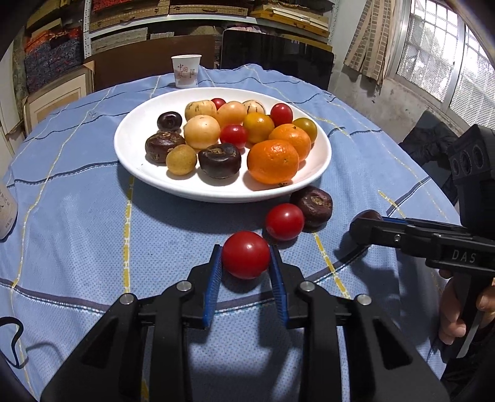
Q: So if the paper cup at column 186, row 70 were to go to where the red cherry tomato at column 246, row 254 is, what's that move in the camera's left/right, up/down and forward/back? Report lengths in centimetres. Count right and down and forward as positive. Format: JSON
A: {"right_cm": 13.7, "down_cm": 33.7, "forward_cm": -24.5}
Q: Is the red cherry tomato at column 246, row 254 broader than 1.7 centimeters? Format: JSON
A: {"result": true}
